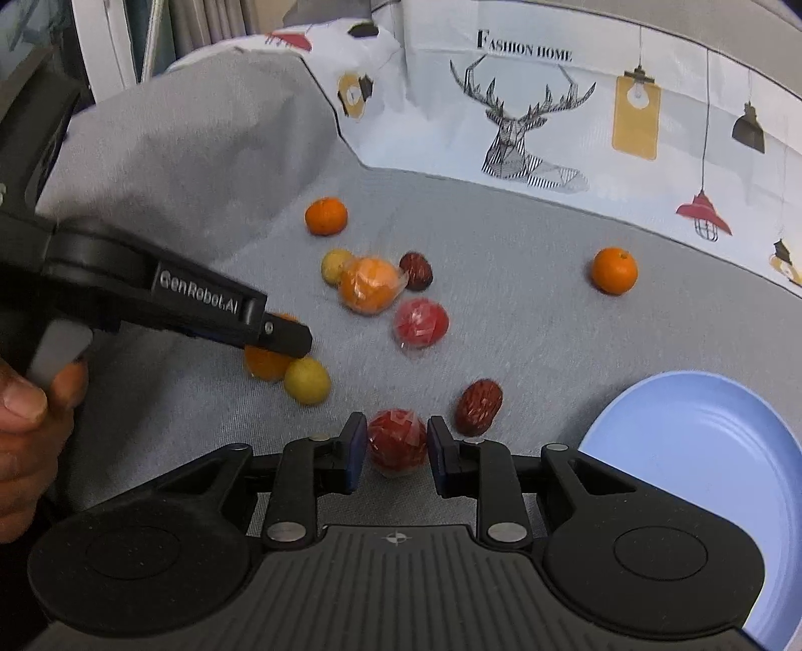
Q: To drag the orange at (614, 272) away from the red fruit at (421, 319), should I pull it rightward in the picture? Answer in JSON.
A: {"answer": "yes"}
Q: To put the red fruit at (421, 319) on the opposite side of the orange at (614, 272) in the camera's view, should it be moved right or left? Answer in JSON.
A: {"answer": "right"}
